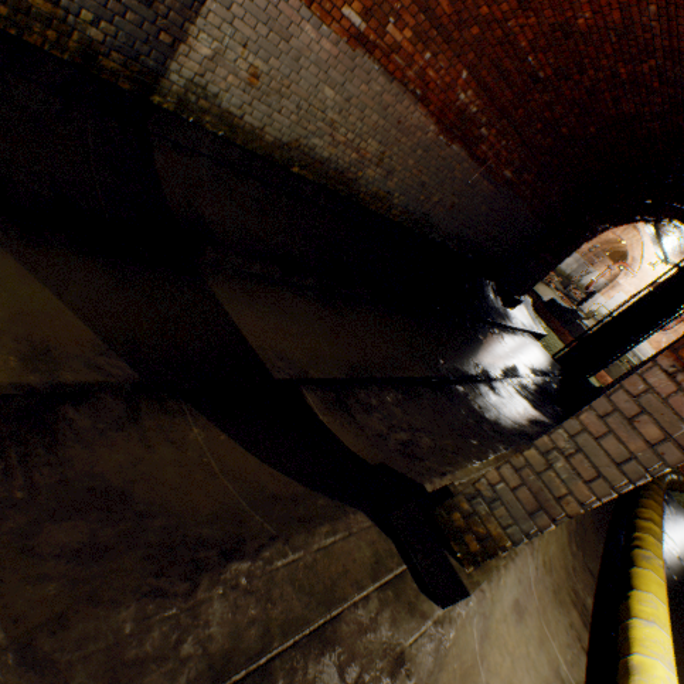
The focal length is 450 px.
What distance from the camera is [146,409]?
2.77 metres

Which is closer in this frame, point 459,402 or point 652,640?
point 652,640

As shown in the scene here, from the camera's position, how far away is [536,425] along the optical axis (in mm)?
6912

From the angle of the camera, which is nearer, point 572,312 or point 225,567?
point 225,567

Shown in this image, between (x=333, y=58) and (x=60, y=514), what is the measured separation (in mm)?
5261

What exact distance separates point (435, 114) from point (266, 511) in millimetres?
6189

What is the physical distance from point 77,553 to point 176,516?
497 mm

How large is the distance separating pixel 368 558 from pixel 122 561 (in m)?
1.40

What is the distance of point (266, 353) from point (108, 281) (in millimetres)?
1472

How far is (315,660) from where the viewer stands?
2038mm

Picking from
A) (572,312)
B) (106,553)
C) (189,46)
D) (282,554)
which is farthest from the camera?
(572,312)

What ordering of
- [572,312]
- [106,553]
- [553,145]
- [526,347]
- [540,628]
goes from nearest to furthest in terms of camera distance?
[106,553] → [540,628] → [553,145] → [526,347] → [572,312]

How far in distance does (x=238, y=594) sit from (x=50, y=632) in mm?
754

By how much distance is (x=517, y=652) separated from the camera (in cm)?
339

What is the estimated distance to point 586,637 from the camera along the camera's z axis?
431 cm

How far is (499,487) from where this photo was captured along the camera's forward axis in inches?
108

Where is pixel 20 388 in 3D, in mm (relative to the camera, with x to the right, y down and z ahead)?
(-1809, 264, 2470)

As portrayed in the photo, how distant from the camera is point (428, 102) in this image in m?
6.44

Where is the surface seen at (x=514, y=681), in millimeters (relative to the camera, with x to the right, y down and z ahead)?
(1217, 2413, 3212)

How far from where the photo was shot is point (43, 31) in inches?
146

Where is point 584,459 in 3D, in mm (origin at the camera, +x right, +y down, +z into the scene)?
(1293, 634, 2472)

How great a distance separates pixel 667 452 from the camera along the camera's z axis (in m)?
2.25

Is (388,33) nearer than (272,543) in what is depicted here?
No
